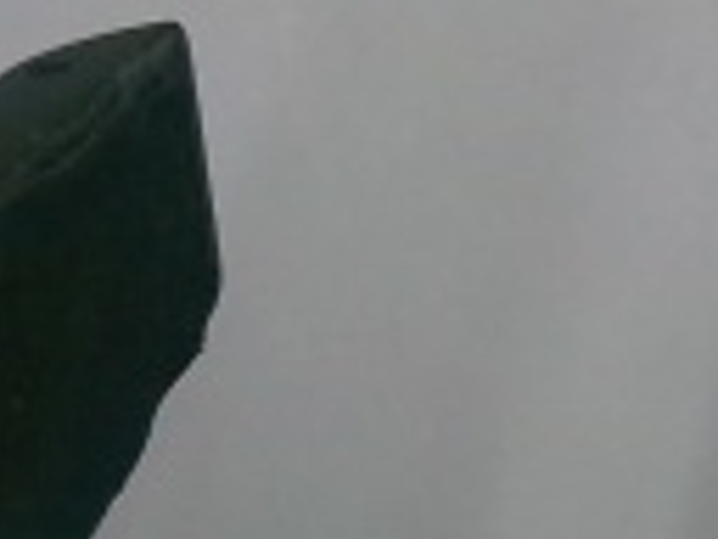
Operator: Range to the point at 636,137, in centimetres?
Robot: 22.1 cm
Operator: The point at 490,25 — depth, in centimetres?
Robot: 23.9 cm
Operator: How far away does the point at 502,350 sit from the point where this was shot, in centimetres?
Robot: 20.8 cm
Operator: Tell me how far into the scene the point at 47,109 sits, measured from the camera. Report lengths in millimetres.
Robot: 87 mm
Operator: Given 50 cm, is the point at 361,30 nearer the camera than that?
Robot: yes
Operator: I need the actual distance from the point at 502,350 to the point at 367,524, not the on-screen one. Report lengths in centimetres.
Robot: 3.5 cm
